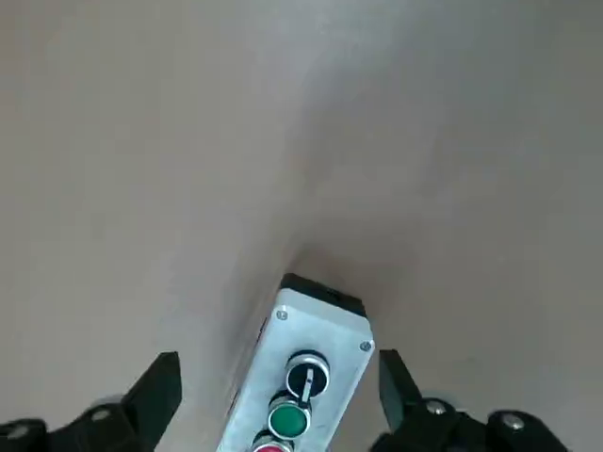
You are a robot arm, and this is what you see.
the point at column 377, row 326 camera distance (metres) = 0.30
the point at column 421, row 406 camera distance (metres) = 0.10
true distance the point at column 45, row 373 to the point at column 176, row 219 (metres) = 0.19
true distance the point at column 519, row 248 to the point at column 421, row 406 (metres) = 0.23
lens-to-point at column 61, row 63 distance (metres) = 0.27
distance between the point at column 61, row 63 and the point at column 105, row 51 (metres) = 0.03
